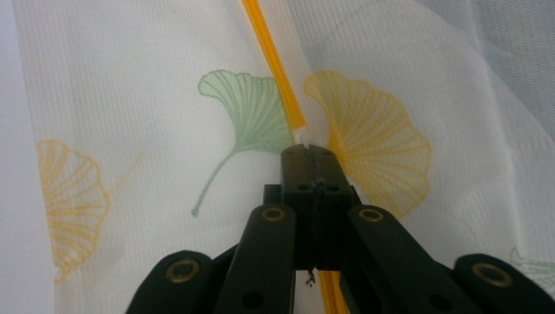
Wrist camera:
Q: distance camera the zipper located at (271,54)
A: About 4.5 inches
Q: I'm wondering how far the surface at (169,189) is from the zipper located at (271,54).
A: About 2.9 inches
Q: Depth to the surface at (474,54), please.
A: About 5.4 inches
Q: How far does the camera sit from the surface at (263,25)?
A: About 4.5 inches
